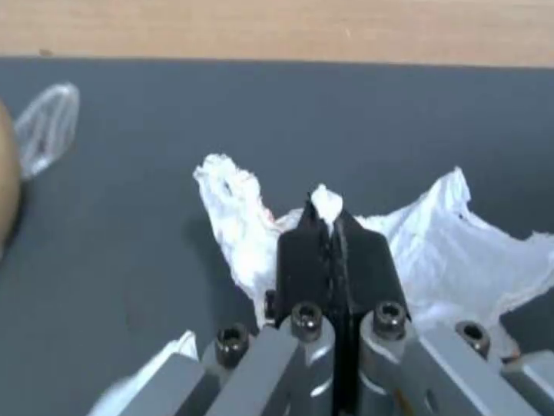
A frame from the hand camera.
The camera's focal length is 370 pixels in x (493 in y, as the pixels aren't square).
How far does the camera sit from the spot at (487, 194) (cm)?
17.0 cm
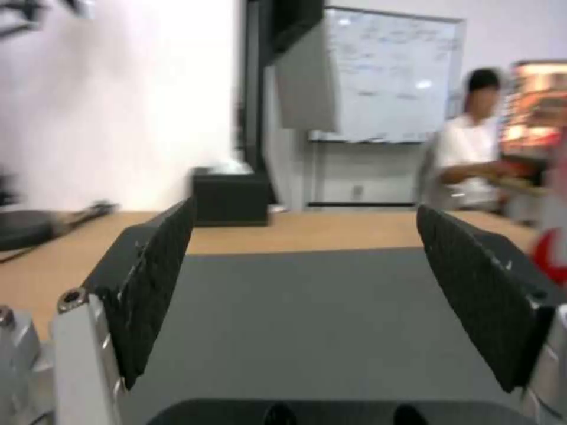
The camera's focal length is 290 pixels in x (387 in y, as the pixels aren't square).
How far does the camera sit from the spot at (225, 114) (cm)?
78.0 cm
